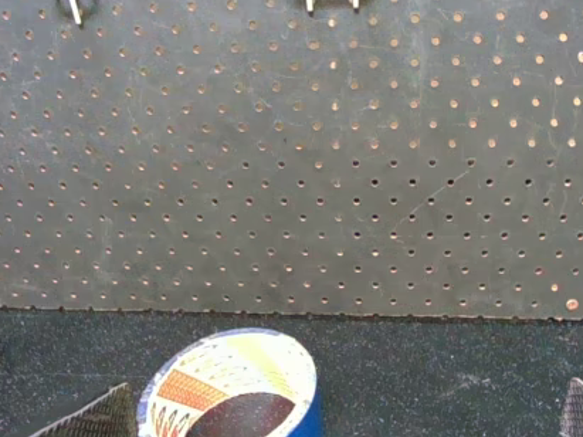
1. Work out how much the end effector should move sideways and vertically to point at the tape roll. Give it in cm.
left 8, down 15
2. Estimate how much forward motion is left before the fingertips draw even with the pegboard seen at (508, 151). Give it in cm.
23
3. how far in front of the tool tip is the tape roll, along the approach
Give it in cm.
14
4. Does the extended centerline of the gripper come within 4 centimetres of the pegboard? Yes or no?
No.
